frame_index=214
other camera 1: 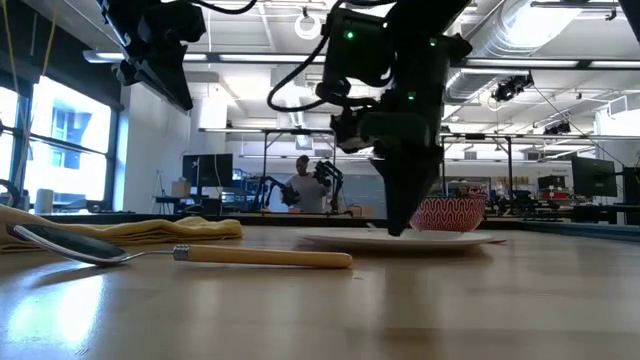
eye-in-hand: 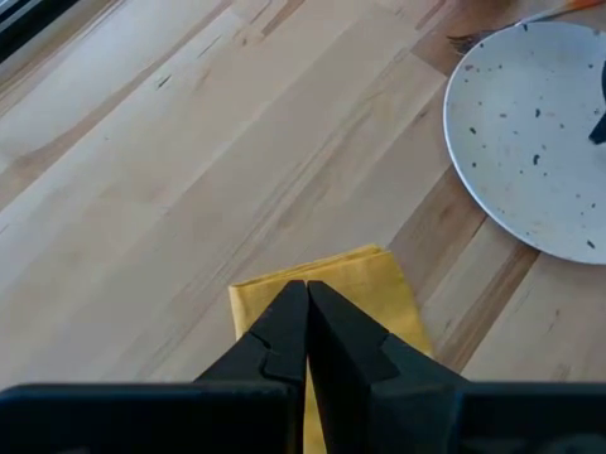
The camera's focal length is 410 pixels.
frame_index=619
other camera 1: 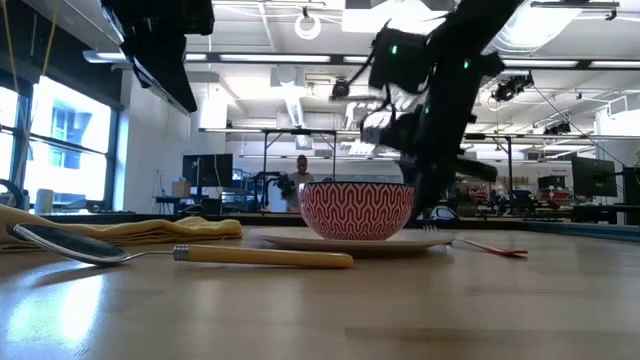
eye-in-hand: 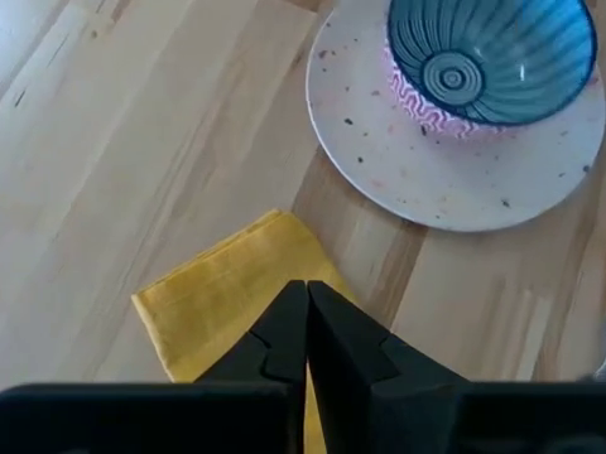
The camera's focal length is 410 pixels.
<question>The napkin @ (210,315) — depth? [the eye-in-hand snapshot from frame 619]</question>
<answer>Roughly 239 mm</answer>
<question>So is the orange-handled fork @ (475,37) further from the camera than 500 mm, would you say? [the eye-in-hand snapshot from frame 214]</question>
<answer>No</answer>
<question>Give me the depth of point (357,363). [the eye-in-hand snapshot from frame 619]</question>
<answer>Roughly 64 mm</answer>
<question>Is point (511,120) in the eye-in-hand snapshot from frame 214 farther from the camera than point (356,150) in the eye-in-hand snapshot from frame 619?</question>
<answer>Yes</answer>
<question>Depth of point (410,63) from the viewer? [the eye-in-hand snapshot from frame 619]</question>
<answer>Roughly 287 mm</answer>
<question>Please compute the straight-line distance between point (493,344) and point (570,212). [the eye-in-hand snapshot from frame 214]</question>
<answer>Roughly 118 mm</answer>
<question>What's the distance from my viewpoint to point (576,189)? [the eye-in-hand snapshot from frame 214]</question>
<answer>Roughly 320 mm</answer>
